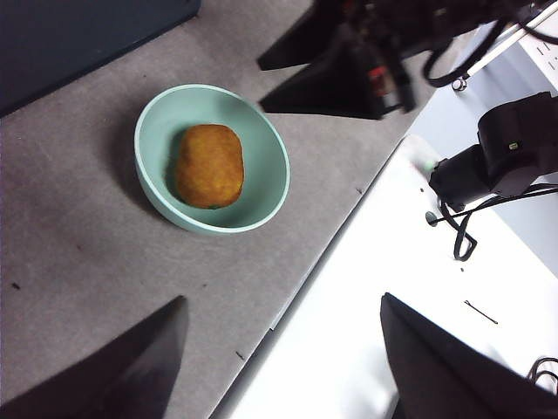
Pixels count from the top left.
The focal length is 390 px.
Q1. Estimate the distance from the camera to the surface at column 98, row 385. Report lengths in inches.
A1. 3.0 in.

Q2. The golden fruit at column 210, row 165 to the surface at column 400, row 44, how far in inches?
A2. 6.2 in.

Q3. I want to know how far the surface at column 333, row 395 is from the camera. Report lengths in inches.
A3. 13.1 in.

Q4. Give me the range from the camera to the surface at column 78, row 97. Report lengths in inches.
A4. 12.3 in.

Q5. From where this photo was taken, how far away is the surface at column 295, row 323 in inches?
A5. 13.4 in.

